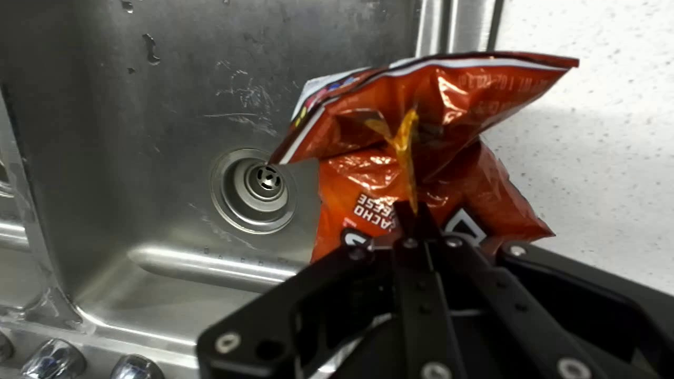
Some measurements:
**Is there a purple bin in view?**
No.

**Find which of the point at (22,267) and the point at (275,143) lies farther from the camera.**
The point at (22,267).

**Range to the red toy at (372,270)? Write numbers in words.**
No red toy in view.

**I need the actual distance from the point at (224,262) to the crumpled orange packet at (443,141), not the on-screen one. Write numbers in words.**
Four hundred twenty-nine millimetres.

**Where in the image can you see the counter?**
(605,185)

